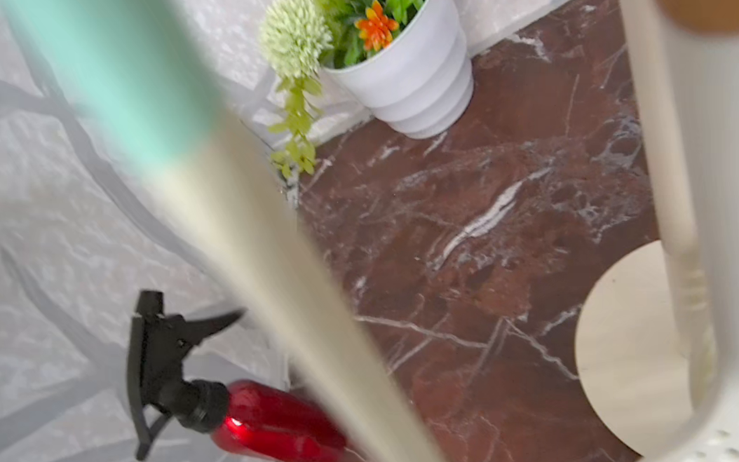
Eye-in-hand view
I want to know how far the surface at (487,102) is from the surface at (144,435). Use cm. Leave out the unit.

38.1

I want to know how far the surface at (670,388) is from the surface at (69,251). Use cm. Leave out the unit.

46.5

I want to know how far the surface at (95,392) is from the surface at (118,198). Use cm. Leave out the unit.

17.3

The surface at (670,388) and the surface at (118,198): which is further from the camera?

surface at (118,198)

Identify the one closer to the camera: the surface at (95,392) or the surface at (144,435).

surface at (144,435)

